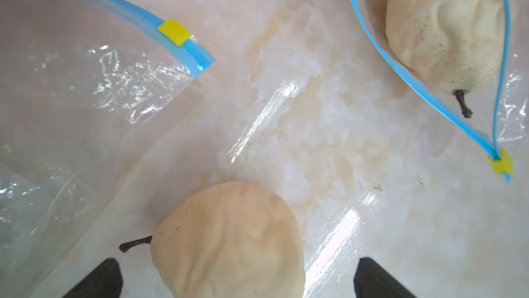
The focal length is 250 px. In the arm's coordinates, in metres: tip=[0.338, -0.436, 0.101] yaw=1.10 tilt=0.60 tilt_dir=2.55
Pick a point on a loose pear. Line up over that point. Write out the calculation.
Loose pear: pixel (228, 280)
Spot straight below the gripper: (236, 250)
Offset right in the image ≈ -0.003 m
Offset up in the image ≈ -0.013 m
Image right, in the arm's axes = (cos(yaw), sin(yaw)) = (cos(1.10), sin(1.10)) = (0.454, 0.891)
Image up, in the arm's axes = (-sin(yaw), cos(yaw)) = (-0.891, 0.454)
Move = offset right · image right + offset up · image up = -0.003 · (0.454, 0.891) + (-0.013) · (-0.891, 0.454) = (0.010, -0.009) m
Goal = tip + move = (0.338, -0.436) + (0.010, -0.009) = (0.348, -0.445) m
Distance to move = √(0.010² + (-0.009)²) = 0.013 m
Lined up already (within 0.02 m)? 0.013 < 0.02, so yes
